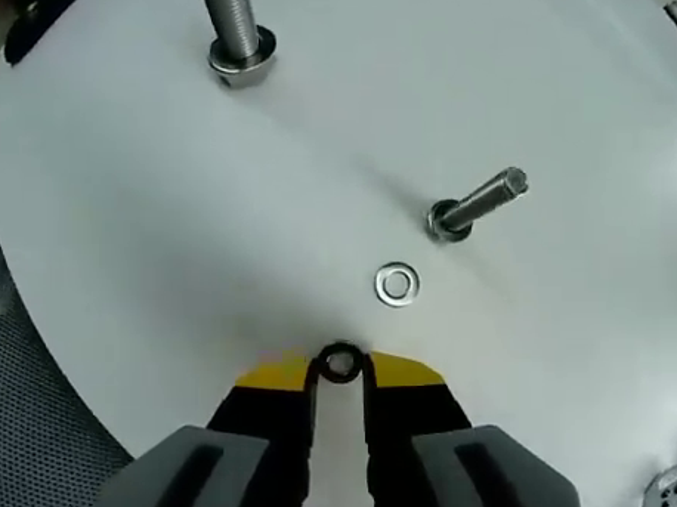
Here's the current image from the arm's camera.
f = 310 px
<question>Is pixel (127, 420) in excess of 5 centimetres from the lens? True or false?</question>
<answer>true</answer>
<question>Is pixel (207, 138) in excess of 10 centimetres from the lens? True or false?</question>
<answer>true</answer>
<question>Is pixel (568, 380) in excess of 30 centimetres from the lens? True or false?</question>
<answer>false</answer>
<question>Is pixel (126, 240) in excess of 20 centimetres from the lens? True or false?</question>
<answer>false</answer>
